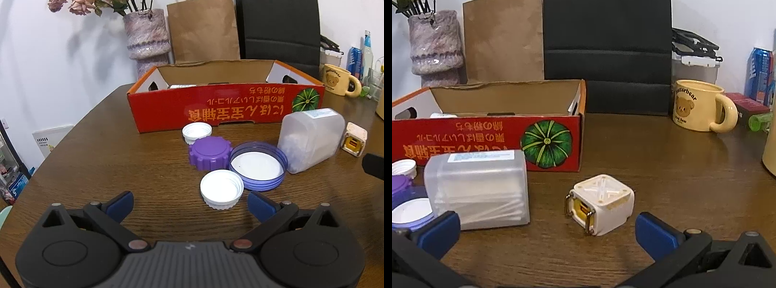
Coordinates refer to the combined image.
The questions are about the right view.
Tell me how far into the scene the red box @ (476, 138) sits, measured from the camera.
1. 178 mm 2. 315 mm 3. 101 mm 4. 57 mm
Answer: 2
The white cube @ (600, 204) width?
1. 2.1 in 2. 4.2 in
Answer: 1
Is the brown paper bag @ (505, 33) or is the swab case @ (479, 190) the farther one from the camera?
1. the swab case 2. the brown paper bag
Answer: 2
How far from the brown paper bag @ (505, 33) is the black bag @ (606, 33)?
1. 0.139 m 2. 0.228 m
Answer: 2
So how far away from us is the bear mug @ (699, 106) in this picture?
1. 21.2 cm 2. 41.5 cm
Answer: 2
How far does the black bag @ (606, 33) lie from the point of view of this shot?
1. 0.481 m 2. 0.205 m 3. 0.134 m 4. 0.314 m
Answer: 1
